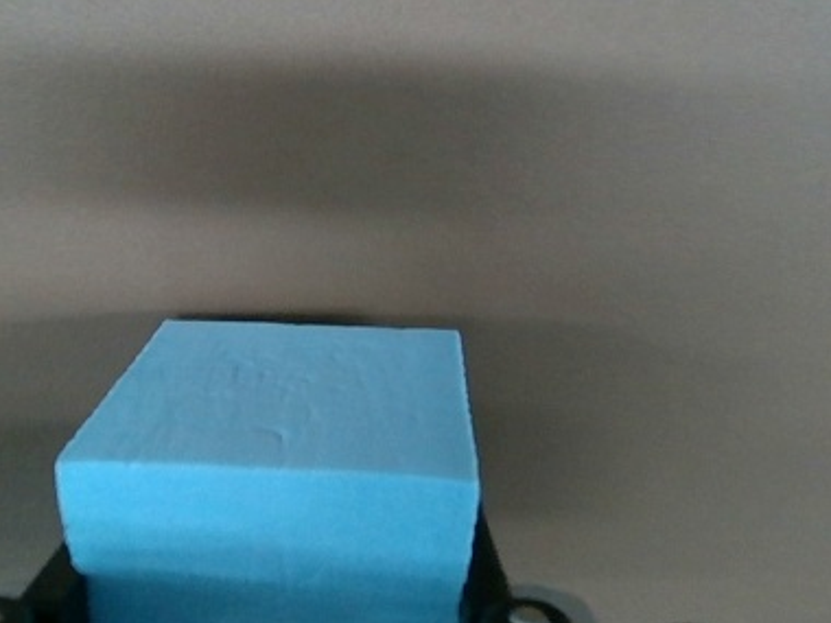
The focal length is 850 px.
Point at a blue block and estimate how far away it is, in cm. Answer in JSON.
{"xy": [272, 479], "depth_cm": 12.5}
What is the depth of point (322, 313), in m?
0.186
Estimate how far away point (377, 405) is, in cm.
14.4
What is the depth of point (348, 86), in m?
0.169
